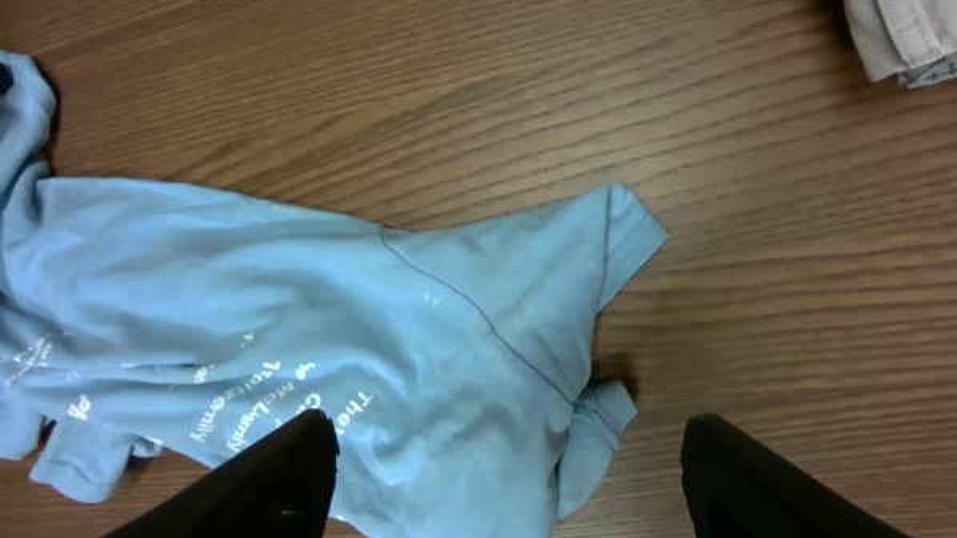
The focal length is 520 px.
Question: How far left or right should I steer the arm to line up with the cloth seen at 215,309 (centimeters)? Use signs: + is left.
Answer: 16.6

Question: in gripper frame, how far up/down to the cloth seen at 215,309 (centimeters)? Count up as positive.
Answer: -8.1

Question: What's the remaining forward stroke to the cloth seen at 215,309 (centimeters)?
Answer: 17.7

